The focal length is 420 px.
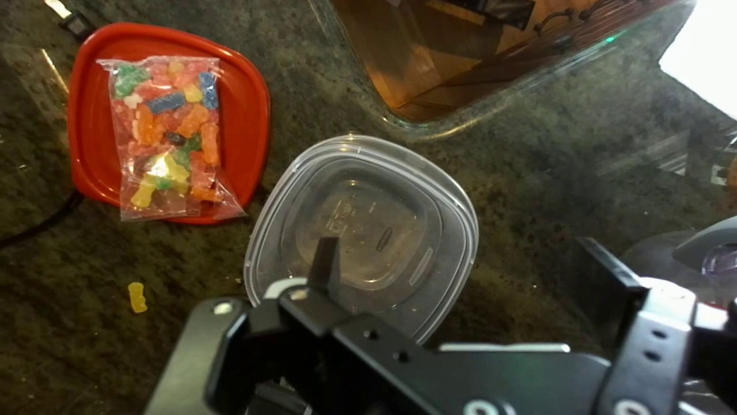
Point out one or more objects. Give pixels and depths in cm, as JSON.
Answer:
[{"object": "bag", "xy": [167, 133], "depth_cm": 33.5}, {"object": "lid", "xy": [247, 116], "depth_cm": 35.6}]

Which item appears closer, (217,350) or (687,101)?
(217,350)

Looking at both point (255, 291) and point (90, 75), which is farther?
point (90, 75)

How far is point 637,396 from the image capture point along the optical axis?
2.81 inches

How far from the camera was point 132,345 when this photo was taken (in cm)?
42.0

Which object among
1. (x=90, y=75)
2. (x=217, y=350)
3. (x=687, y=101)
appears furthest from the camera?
(x=687, y=101)

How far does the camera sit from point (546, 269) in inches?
16.02

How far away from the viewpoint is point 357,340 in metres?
0.09

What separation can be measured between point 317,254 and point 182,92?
0.25 m

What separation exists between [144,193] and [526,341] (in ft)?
1.25

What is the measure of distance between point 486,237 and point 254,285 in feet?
0.70

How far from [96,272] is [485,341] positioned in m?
0.38

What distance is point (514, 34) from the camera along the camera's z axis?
47.03 inches

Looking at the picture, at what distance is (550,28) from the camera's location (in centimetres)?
99.9

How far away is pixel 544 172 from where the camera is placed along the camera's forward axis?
15.02 inches

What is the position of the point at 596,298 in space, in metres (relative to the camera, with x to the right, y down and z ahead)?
(0.073, 0.029, 0.138)

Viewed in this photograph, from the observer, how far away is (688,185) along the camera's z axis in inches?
15.24

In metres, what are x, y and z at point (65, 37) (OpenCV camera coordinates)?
(-0.250, -0.140, 0.347)
